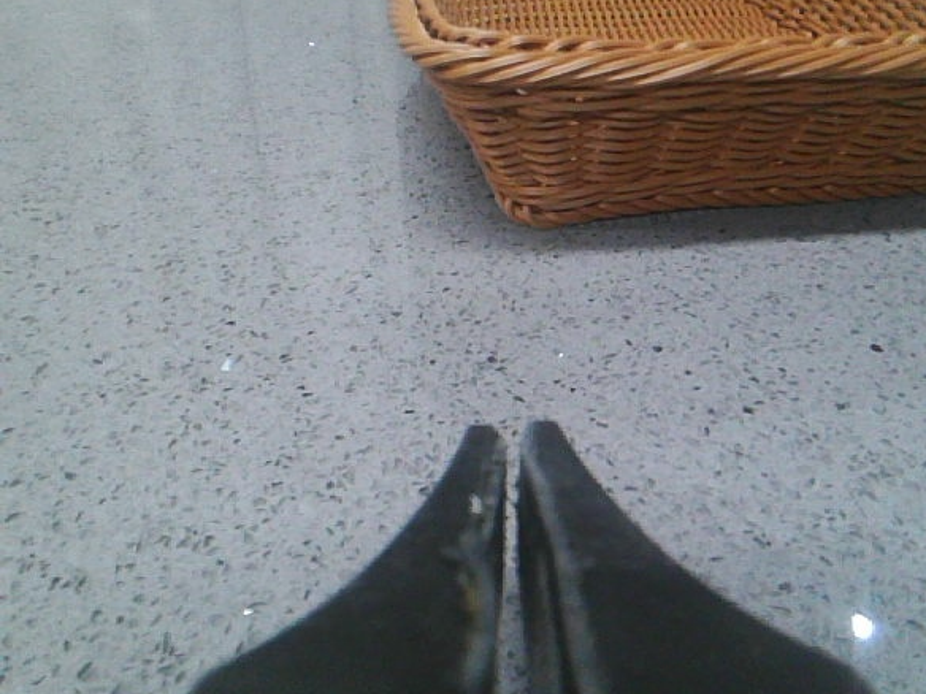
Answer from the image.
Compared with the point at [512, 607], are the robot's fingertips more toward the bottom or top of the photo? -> top
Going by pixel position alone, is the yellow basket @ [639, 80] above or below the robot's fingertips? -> above
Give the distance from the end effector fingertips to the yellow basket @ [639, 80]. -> approximately 0.13 metres
